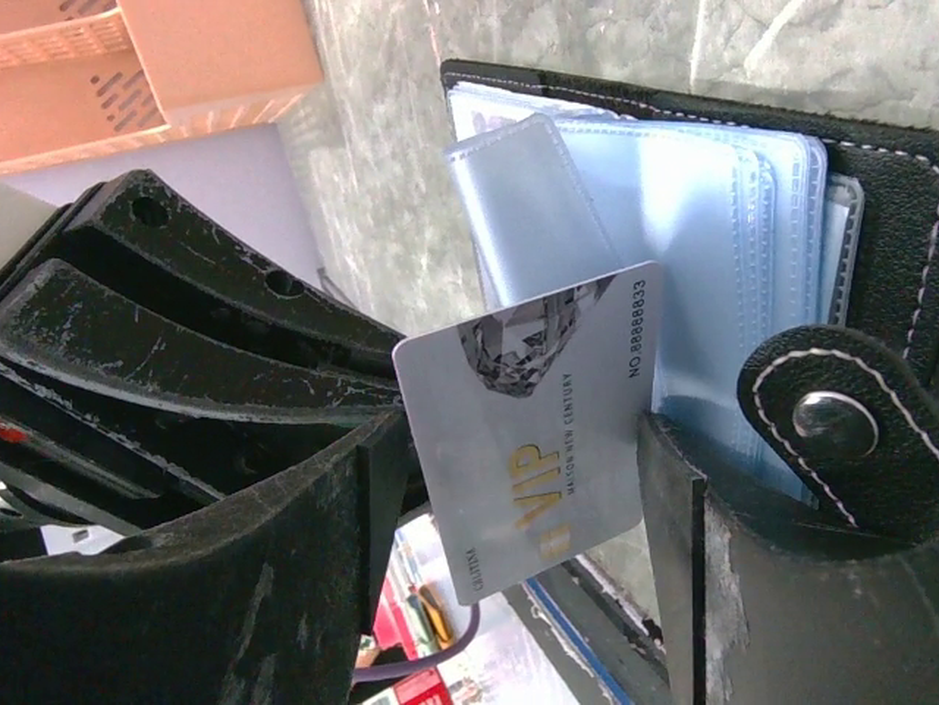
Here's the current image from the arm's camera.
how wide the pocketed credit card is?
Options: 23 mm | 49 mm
49 mm
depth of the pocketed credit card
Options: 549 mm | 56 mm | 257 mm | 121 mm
121 mm
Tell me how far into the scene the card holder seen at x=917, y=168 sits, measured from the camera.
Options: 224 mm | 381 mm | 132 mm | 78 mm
78 mm
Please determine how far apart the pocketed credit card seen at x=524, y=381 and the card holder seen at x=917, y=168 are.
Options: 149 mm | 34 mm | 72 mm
72 mm
